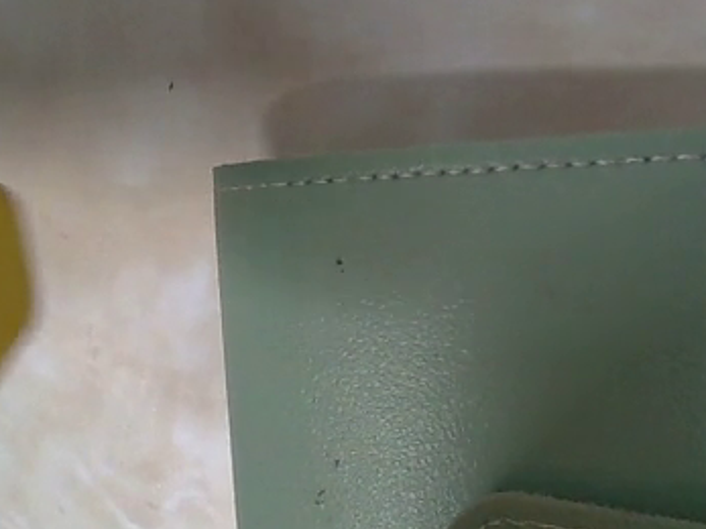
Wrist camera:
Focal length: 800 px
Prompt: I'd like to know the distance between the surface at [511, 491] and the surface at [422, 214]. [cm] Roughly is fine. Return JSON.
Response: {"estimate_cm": 4}

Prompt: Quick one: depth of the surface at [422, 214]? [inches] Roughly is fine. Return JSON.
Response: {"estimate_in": 4}

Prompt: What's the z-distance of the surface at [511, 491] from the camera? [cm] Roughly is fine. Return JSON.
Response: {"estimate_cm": 9}

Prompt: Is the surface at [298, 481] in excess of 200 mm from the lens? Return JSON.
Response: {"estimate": false}

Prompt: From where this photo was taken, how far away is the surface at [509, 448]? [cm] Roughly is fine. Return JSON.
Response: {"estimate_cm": 9}

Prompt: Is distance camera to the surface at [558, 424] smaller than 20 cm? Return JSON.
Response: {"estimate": true}

